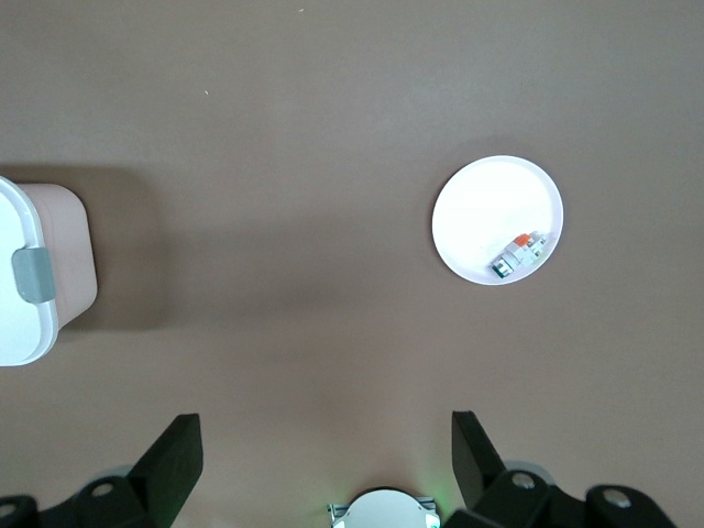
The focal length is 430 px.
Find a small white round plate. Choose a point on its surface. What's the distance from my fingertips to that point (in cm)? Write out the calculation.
Where the fingertips would meet: pixel (326, 420), depth: about 16.4 cm
Small white round plate: pixel (502, 197), depth: about 60.6 cm
Ahead = object depth - fingertip depth = 60.6 - 16.4 = 44.2 cm
Right of the fingertips: about 22.1 cm
Down from the fingertips: about -15.7 cm
Total distance = sqrt(ahead^2 + right^2 + down^2) = sqrt(44.2^2 + 22.1^2 + (-15.7)^2) = 51.9 cm
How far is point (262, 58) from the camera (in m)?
0.569
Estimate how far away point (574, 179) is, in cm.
60.0
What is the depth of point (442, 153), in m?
0.596
